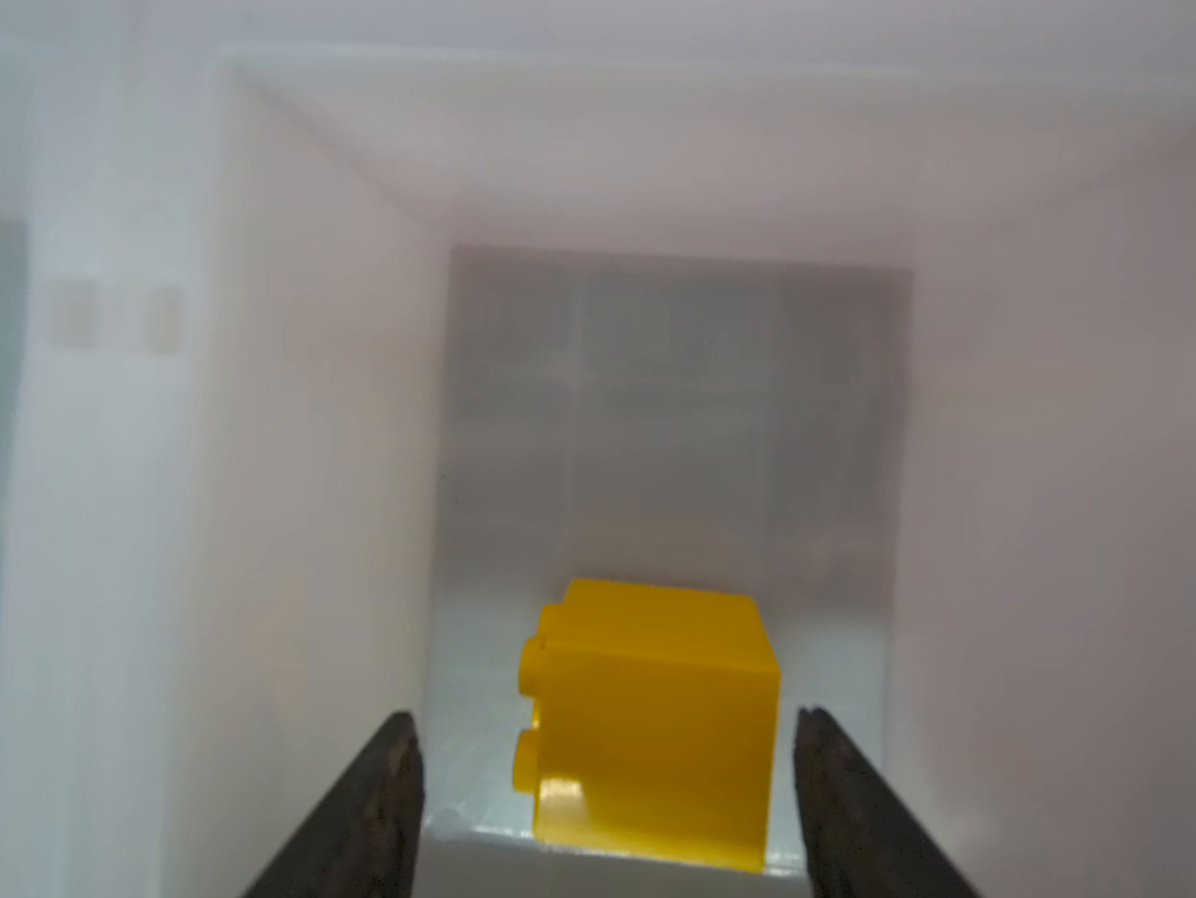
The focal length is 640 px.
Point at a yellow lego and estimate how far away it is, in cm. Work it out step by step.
Location: (650, 669)
Endpoints: (534, 709), (773, 735)
Size in the image = sqrt((773 - 534)**2 + (735 - 709)**2) = 240 px
Real size ~ 3.9 cm
Depth = focal length * real size / size in the image = 640 * 3.9 / 240 = 10.4 cm
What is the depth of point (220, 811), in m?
0.07
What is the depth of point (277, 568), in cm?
7.6
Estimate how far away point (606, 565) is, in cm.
13.8
